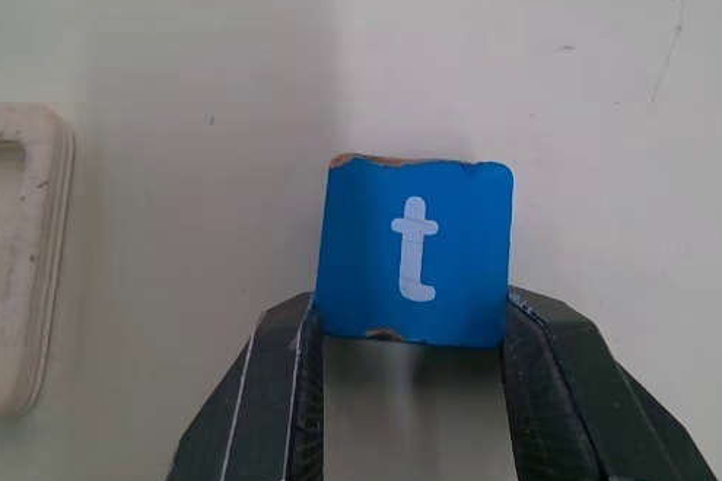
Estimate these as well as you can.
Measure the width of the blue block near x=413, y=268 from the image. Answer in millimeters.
Somewhere near 31 mm.
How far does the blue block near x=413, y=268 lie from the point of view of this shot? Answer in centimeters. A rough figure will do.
About 9 cm.
